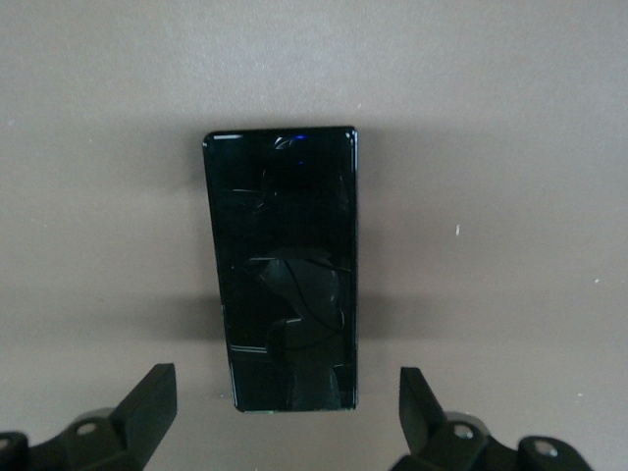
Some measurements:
[request] How much left-right adjustment before the fingers are lined up with the phone at x=283, y=265, in metres?
[reply] Left 0.005 m.
[request] camera view, up or down, to get the fingers pointed at the phone at x=283, y=265
[reply] Up.
[request] remaining end effector advance to the phone at x=283, y=265, in metres?
[reply] About 0.027 m.
